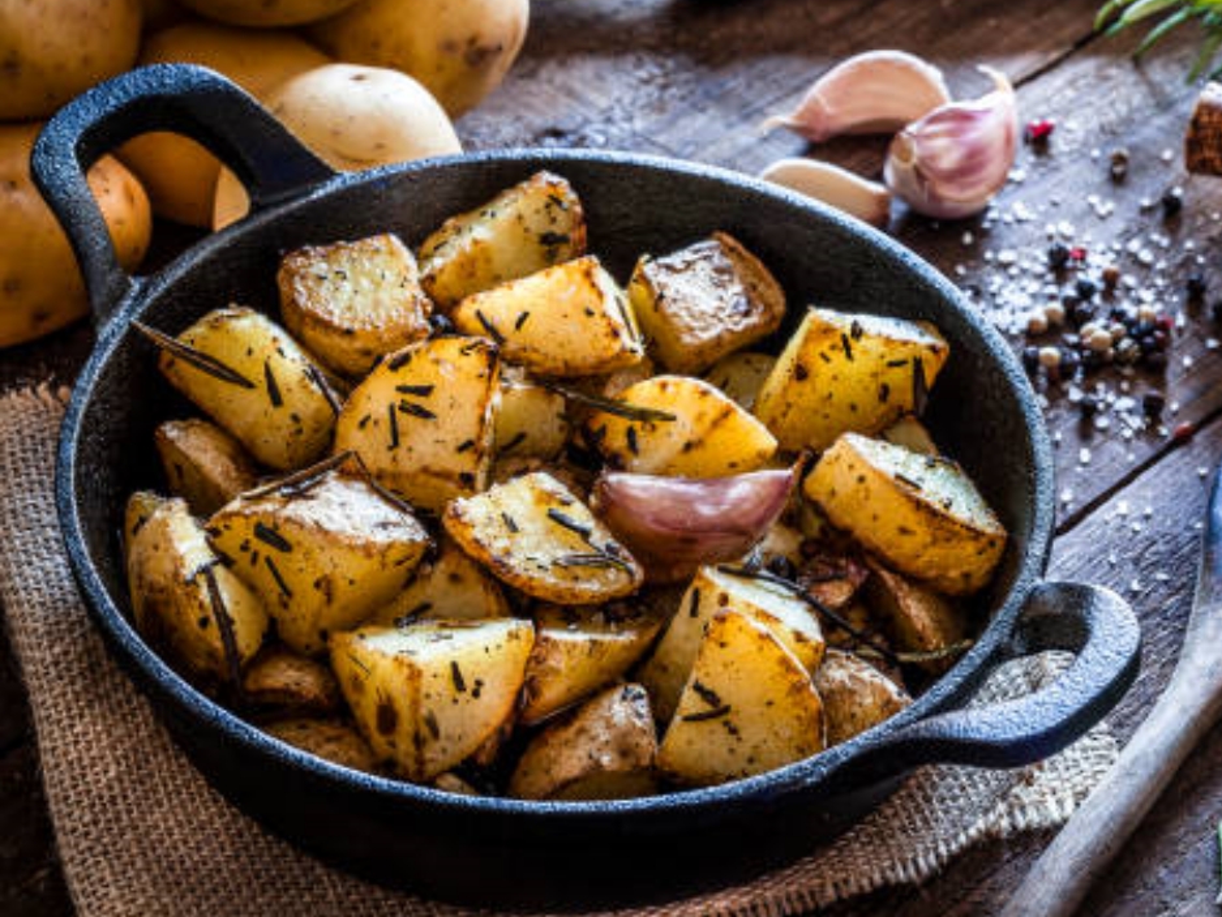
Operator: Relative to the camera, is the raw potato at (350,124) farther off than the roasted potato wedge at (320,552)? Write 1 for yes and 0 for no.
Robot: 1
Operator: Please tell me the depth of the skillet handle at (1033,710) as seen from the camera. Use mm. Answer in a sentence.
Robot: The camera is separated from the skillet handle at (1033,710) by 458 mm.
Operator: Distance between the raw potato at (350,124) and the skillet handle at (1033,710) please
Use mm. Answer in a sentence.
Robot: The vector from the raw potato at (350,124) to the skillet handle at (1033,710) has a length of 237 mm.
